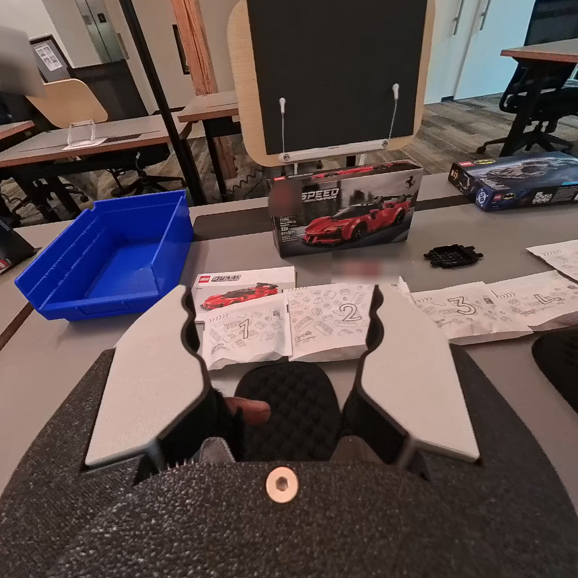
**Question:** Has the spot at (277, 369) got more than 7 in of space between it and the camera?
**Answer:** Yes.

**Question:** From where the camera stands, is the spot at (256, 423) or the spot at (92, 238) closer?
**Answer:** The spot at (256, 423).

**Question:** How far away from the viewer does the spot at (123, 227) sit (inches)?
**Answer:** 25.0 in.

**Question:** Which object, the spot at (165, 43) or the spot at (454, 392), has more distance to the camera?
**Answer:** The spot at (165, 43).

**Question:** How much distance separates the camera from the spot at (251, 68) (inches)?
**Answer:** 18.4 in.

